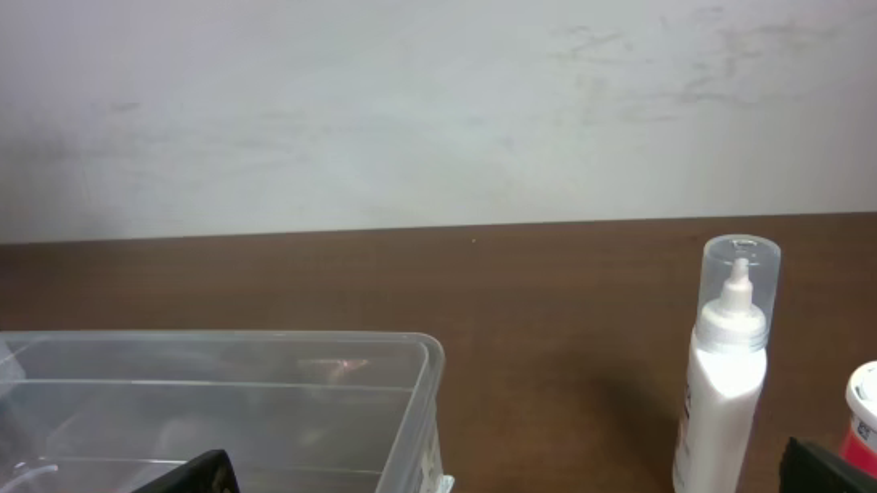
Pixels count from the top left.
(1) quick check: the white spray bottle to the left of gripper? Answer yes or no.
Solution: no
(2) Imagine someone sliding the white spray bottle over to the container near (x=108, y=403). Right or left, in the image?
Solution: left
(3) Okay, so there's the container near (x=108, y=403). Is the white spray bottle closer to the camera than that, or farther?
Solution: closer
